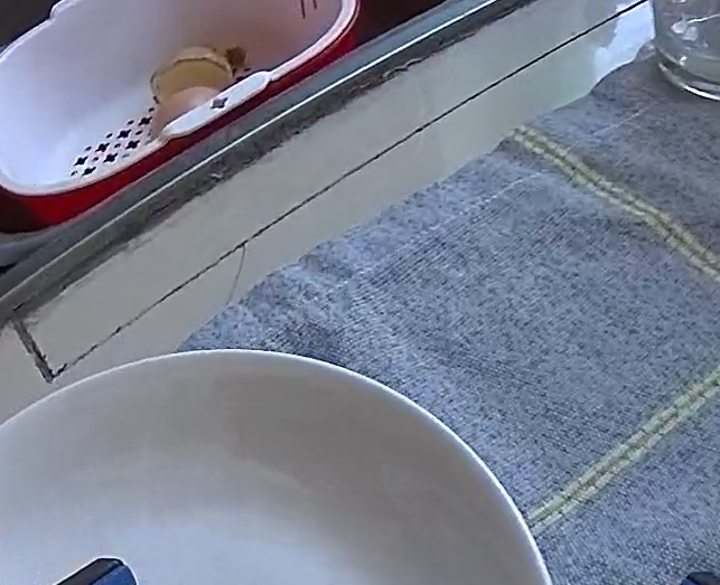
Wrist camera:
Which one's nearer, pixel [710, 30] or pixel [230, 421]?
It looks like pixel [230, 421] is nearer.
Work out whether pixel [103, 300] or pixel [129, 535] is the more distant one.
Pixel [103, 300], it's more distant.
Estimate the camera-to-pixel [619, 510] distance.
Close to 19.5 cm.
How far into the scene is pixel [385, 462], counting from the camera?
19.1 cm or so.
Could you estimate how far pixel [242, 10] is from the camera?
Depth: 49.0 cm.
